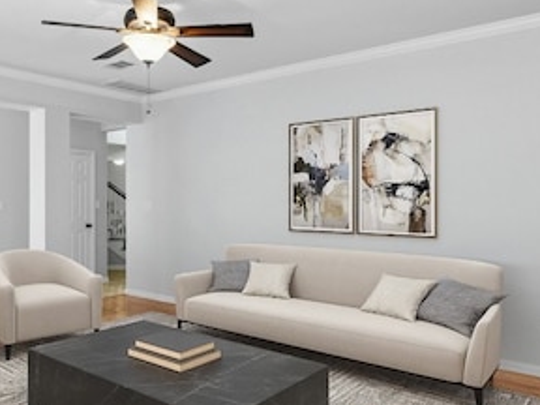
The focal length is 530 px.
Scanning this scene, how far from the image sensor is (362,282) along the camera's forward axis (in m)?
4.61

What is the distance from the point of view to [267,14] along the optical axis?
3.86 meters

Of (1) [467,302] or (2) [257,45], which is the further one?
(2) [257,45]

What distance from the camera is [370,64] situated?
4.96 m

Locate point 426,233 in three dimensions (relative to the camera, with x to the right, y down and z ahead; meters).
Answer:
(1.24, 0.26, 4.70)

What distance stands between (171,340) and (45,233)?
10.1ft

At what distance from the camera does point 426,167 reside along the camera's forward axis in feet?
15.4

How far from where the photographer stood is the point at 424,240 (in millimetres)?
4748

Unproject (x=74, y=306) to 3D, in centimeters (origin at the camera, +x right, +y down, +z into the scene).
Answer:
(-167, 89, 432)

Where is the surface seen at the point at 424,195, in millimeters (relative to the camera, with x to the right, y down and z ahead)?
(1225, -52, 4695)

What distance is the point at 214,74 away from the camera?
5555 millimetres

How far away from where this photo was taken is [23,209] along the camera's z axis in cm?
660

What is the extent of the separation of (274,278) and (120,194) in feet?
20.9

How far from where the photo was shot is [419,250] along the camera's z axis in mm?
4769

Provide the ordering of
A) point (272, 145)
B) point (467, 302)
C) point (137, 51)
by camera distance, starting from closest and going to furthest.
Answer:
point (137, 51) → point (467, 302) → point (272, 145)

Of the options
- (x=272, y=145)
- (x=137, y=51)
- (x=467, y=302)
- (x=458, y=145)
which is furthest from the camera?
(x=272, y=145)

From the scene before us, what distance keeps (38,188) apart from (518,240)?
14.8 feet

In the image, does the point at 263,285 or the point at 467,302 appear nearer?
the point at 467,302

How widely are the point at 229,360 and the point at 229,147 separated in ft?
10.5

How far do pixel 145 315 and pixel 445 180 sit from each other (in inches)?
127

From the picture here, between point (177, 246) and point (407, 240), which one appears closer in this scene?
point (407, 240)

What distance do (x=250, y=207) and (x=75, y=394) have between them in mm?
3219

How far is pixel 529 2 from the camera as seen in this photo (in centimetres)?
396
